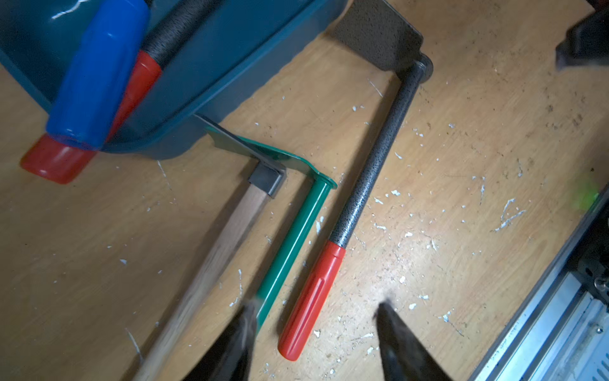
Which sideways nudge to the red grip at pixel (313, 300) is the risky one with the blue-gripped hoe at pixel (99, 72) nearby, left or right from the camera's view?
left
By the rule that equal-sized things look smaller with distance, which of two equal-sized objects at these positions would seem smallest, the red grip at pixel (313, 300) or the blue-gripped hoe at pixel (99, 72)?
the red grip
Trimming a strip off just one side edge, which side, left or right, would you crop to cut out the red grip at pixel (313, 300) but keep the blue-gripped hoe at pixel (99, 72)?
right
